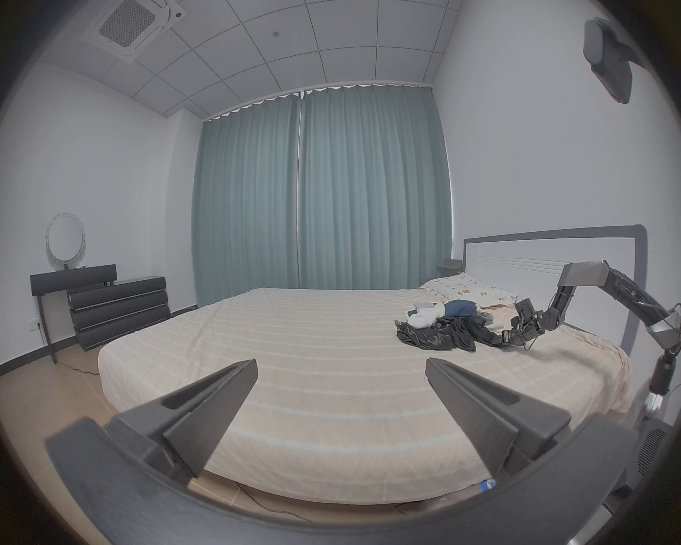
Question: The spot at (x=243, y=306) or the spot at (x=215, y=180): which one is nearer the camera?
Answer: the spot at (x=243, y=306)

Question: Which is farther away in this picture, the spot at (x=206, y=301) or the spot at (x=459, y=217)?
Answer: the spot at (x=206, y=301)

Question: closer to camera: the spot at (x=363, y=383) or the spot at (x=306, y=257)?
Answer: the spot at (x=363, y=383)

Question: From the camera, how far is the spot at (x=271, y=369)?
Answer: 1.6 ft

